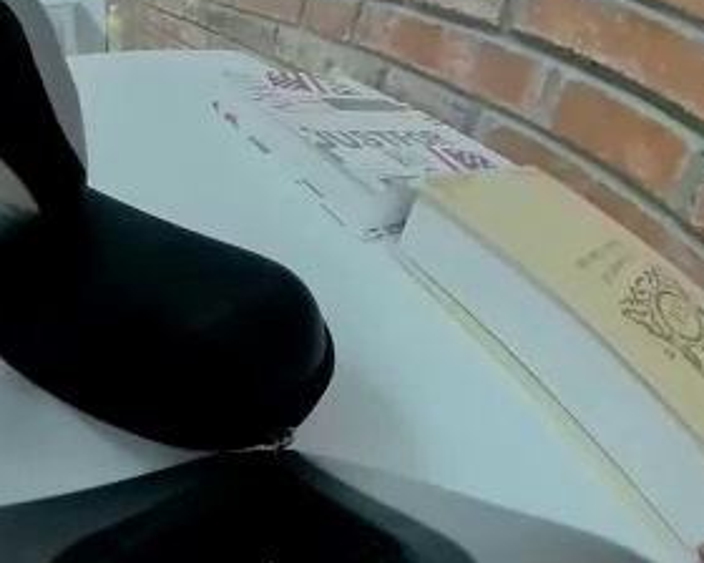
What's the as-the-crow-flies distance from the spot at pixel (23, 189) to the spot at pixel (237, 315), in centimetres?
7 centimetres.

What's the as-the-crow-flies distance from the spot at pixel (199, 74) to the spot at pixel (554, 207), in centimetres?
45 centimetres.

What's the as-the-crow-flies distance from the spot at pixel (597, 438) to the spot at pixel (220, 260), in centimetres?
17 centimetres.

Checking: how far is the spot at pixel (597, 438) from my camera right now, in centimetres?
15 centimetres.

